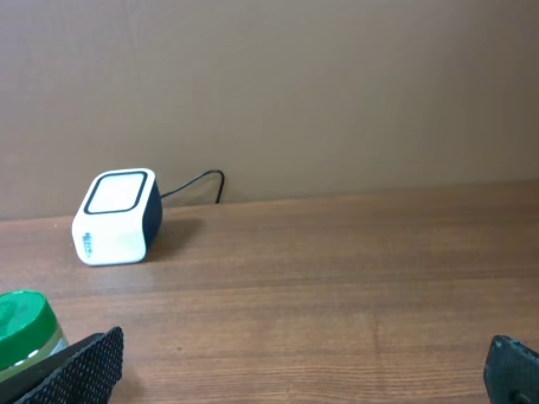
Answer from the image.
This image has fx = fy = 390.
How far does the hand need to go straight ahead to be even with the round green lid @ (5, 327)? Use cm. Tell me briefly.
=> 13 cm or so.
Sideways adjustment for the round green lid @ (5, 327)? Use cm. Tell me briefly.
=> 21 cm to the left to line up with the round green lid @ (5, 327).
